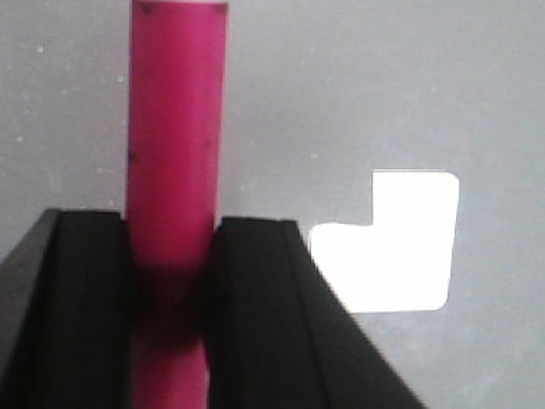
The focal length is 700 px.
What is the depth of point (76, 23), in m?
0.139
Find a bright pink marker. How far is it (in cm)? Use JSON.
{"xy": [178, 7], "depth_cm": 9.8}
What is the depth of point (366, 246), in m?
0.154
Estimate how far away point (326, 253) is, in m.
0.153
